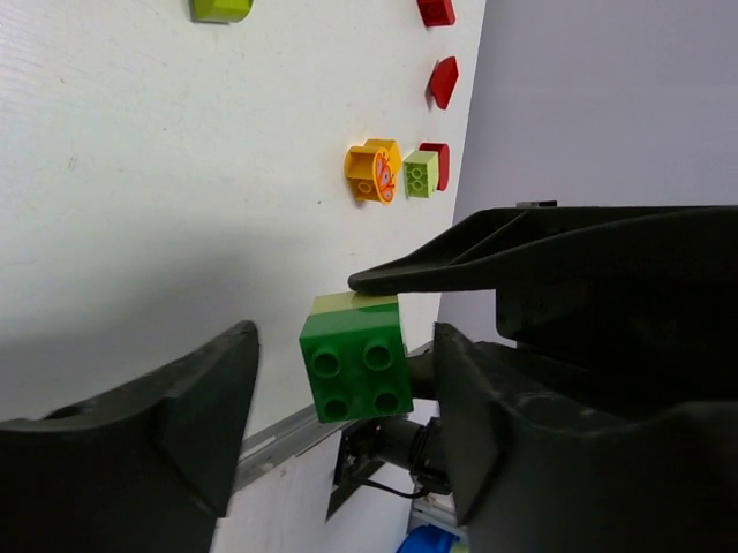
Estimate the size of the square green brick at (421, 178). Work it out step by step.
Physical span ≈ 5.7 cm
Opposite edges: (421, 151), (421, 197)
Apparent span = 197 - 151 = 46 px
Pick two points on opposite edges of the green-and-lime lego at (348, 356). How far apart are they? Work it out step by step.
Physical span ≈ 3.0 cm
Opposite edges: (306, 363), (404, 349)
Apparent span = √((404 - 306)² + (363 - 349)²) = 99 px
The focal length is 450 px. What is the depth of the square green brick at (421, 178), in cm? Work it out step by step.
Depth = focal length · physical span / apparent span = 450 · 5.7 / 46 = 55.8 cm
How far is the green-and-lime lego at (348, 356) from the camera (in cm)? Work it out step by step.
Depth = focal length · physical span / apparent span = 450 · 3.0 / 99 = 13.6 cm
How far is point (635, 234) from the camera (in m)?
0.134
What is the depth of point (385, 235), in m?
0.552
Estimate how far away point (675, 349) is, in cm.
14.7
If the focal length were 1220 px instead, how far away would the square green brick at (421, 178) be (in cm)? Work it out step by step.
Depth = focal length · physical span / apparent span = 1220 · 5.7 / 46 = 151.2 cm
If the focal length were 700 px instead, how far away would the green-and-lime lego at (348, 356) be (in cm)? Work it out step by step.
Depth = focal length · physical span / apparent span = 700 · 3.0 / 99 = 21.2 cm
